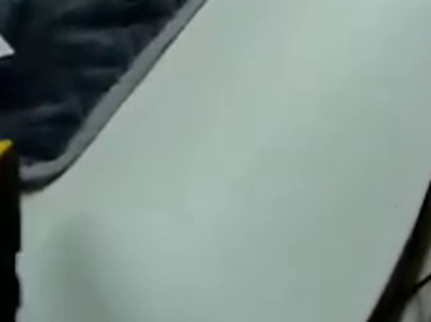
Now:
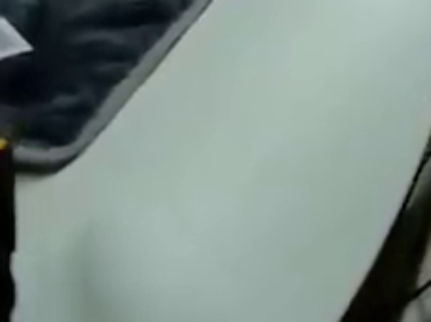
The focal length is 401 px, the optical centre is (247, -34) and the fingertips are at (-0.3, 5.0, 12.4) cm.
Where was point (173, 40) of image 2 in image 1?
[168, 40]
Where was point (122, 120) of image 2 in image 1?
[113, 127]
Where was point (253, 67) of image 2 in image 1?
[253, 70]
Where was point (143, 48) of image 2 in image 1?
[135, 50]
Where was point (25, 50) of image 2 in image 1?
[6, 53]
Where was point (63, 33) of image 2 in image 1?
[50, 31]
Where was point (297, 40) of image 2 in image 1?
[299, 41]
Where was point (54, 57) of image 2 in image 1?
[38, 60]
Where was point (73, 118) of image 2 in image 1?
[59, 129]
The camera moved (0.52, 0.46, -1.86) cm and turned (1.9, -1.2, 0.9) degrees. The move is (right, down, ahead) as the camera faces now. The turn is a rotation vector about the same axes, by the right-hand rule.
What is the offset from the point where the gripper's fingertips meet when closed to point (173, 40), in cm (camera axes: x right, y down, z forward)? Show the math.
In image 1: (168, 40)
Lens distortion: small
Without the rotation = (168, 40) rotated by (-1.9, 1.2, -0.9) degrees = (177, 55)
Shift in y = 55 - 40 = 15 px
Pixels from centre = 55 - (-34) = 89 px
Depth = (focal length * move down - pixels from centre * move ahead) / shift = (401 * 0.46 - 89 * (-1.86)) / 15 = (184.46 - (-165.54)) / 15 = 350 / 15 = 23.3 cm
Right of the camera = (x - centre x) * depth / focal length = (173 - 247) * 23.3 / 401 = -4.3 cm
Down from the camera = (y - centre y) * depth / focal length = (40 - (-34)) * 23.3 / 401 = 4.3 cm
From the fingertips = (right, down, depth) - fingertips = (-4.3, 4.3, 23.3) - (-0.3, 5.0, 12.4) = (-4.0, -0.7, 10.9) cm
Is that point where the fingertips would close? no
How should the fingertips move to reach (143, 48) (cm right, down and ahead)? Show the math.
In image 1: (135, 50)
Lens distortion: small
Without the rotation = (135, 50) rotated by (-1.9, 1.2, -0.9) degrees = (145, 65)
Shift in y = 65 - 48 = 17 px
Pixels from centre = 65 - (-34) = 99 px
Depth = (focal length * move down - pixels from centre * move ahead) / shift = (401 * 0.46 - 99 * (-1.86)) / 17 = (184.46 - (-184.14)) / 17 = 368.6 / 17 = 21.7 cm
Right of the camera ~ -5.8 cm
Down from the camera ~ 4.6 cm
From the fingertips = (right, down, depth) - fingertips = (-5.8, 4.6, 21.7) - (-0.3, 5.0, 12.4) = (-5.5, -0.4, 9.3) cm
Is that point where the fingertips would close? no
